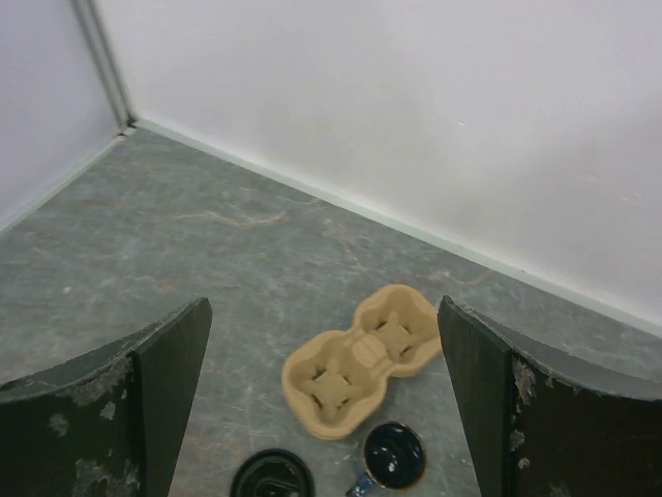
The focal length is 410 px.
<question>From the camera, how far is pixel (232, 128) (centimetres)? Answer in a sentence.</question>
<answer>Pixel (232, 128) lies at roughly 70.9 centimetres from the camera.</answer>
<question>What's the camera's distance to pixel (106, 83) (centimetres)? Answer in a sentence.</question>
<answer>The estimated depth of pixel (106, 83) from the camera is 73.2 centimetres.</answer>
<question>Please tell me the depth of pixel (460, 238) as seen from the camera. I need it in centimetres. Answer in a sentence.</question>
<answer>Along the camera's viewing axis, pixel (460, 238) is 66.3 centimetres out.</answer>
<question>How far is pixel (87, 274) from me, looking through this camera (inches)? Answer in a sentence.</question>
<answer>The distance from the camera to pixel (87, 274) is 22.3 inches.</answer>
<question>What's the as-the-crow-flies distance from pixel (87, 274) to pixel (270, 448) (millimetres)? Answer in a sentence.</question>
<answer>A straight line from pixel (87, 274) to pixel (270, 448) would be 353 millimetres long.</answer>
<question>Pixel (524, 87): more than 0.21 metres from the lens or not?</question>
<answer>Yep.</answer>
